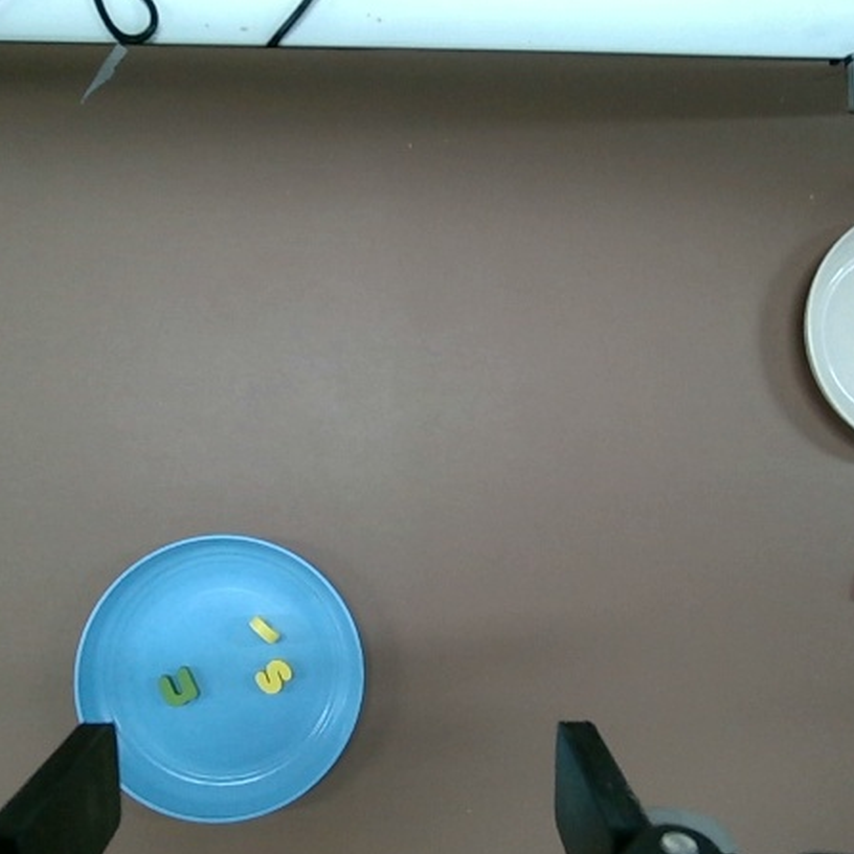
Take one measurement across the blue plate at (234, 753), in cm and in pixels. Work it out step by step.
Real span ≈ 19.8 cm
Edge pixels: (147, 558), (298, 798)
Span in the image = √((298 - 147)² + (798 - 558)²) = 284 px
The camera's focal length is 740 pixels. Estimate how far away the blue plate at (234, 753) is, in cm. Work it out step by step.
Distance = focal length × real span / span in the image = 740 × 19.8 / 284 = 51.6 cm
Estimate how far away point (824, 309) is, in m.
0.58
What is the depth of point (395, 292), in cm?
56.4
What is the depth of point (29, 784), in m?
0.12
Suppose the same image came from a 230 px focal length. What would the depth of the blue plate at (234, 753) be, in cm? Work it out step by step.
Distance = focal length × real span / span in the image = 230 × 19.8 / 284 = 16.0 cm
